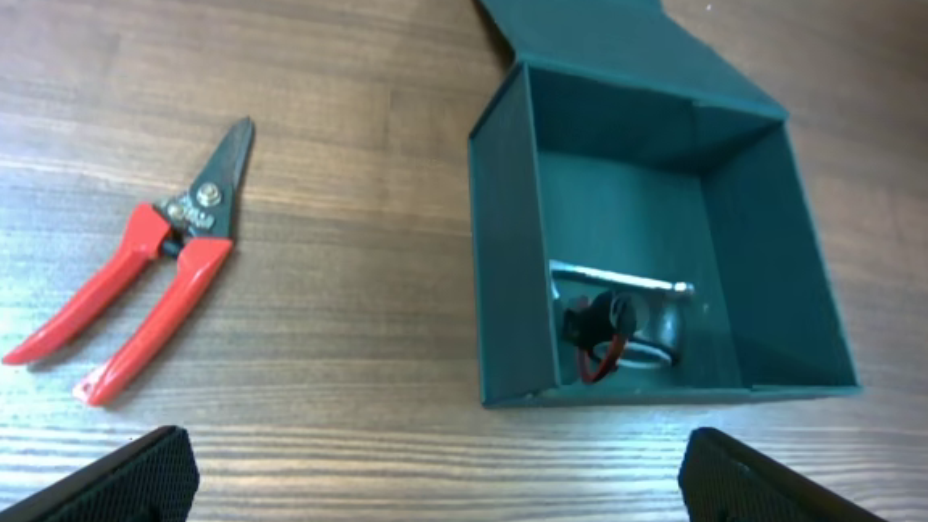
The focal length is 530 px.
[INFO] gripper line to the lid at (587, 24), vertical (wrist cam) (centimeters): up 6
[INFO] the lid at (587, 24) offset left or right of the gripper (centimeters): right 10
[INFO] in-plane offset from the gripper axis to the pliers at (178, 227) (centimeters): left 14, down 3
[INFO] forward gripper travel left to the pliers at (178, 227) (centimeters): 18
